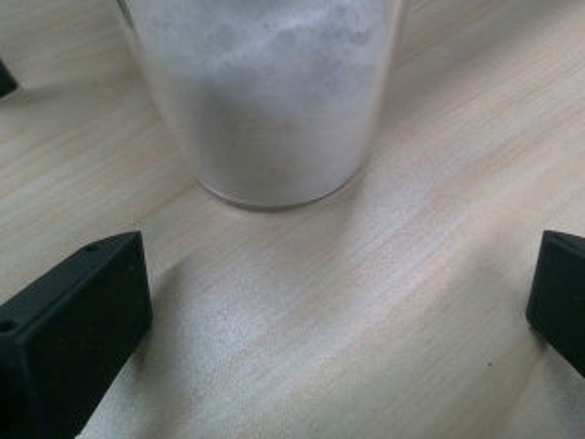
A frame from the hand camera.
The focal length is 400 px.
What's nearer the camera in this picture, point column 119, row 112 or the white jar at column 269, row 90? I'd say the white jar at column 269, row 90.
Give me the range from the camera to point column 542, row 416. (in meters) Around 0.105 meters.
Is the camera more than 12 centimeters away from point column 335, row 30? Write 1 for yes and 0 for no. 0
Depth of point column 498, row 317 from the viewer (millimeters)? Its depth is about 122 millimeters.
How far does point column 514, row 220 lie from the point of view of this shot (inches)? It's roughly 5.4 inches from the lens.
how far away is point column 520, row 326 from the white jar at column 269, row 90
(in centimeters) Straight line: 10.3 centimeters.
